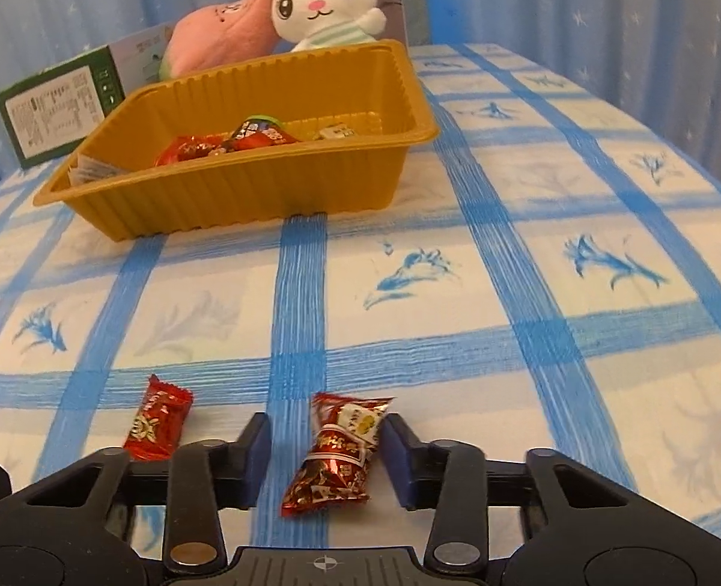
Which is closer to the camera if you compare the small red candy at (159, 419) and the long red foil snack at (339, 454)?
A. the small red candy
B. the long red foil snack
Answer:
B
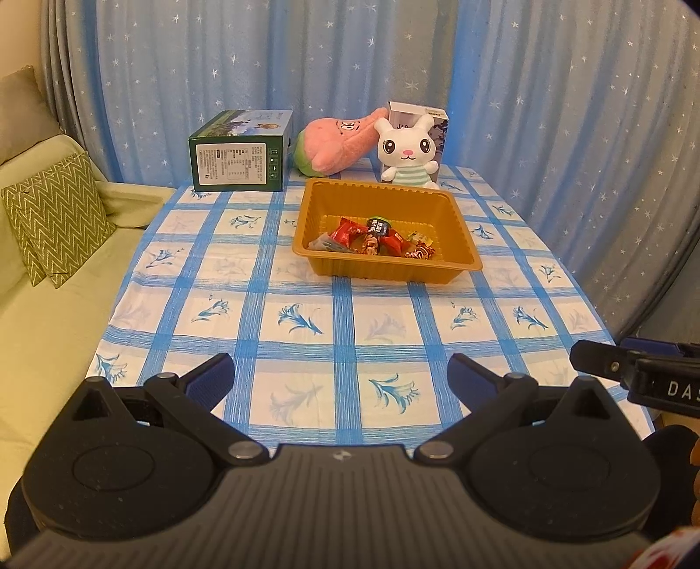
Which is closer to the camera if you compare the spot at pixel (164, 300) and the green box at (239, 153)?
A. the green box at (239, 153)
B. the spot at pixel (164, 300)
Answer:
B
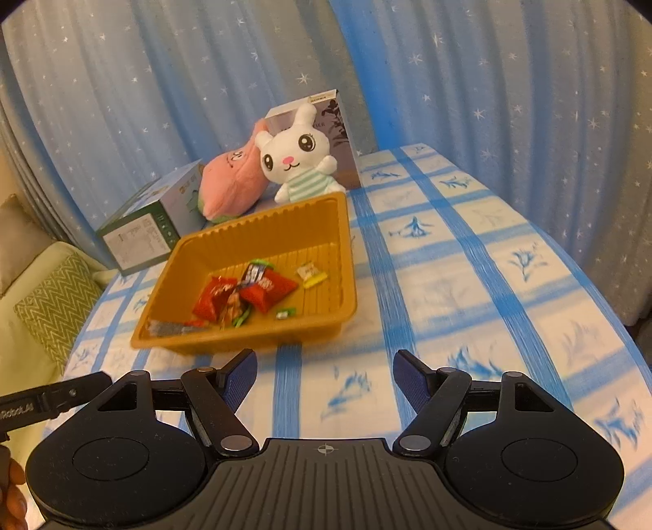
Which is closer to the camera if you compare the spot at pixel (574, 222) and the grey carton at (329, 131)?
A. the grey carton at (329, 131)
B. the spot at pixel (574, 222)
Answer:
A
